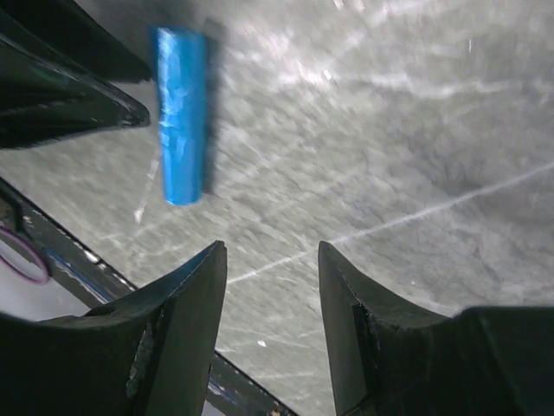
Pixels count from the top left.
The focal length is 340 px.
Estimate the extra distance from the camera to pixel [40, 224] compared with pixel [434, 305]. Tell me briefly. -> 18.7 cm, approximately.
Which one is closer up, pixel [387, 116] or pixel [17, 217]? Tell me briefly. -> Pixel [387, 116] is closest.
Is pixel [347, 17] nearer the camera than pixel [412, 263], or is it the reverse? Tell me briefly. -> pixel [347, 17]
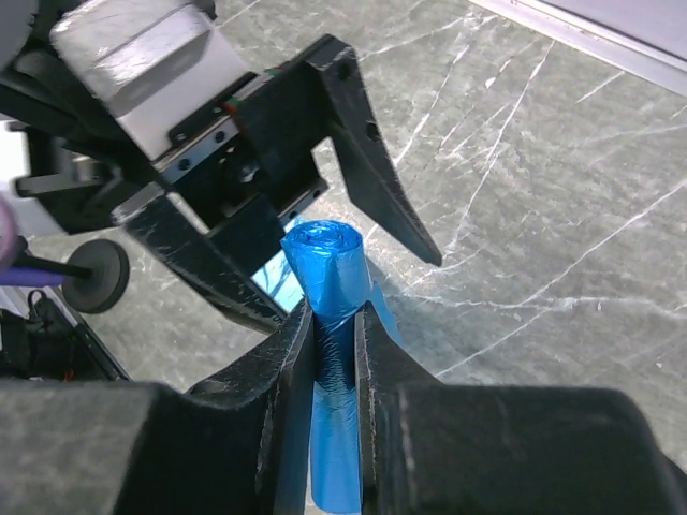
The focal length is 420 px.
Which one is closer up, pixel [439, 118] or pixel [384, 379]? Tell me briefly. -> Pixel [384, 379] is closest.
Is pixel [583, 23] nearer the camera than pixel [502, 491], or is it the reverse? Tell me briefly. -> pixel [502, 491]
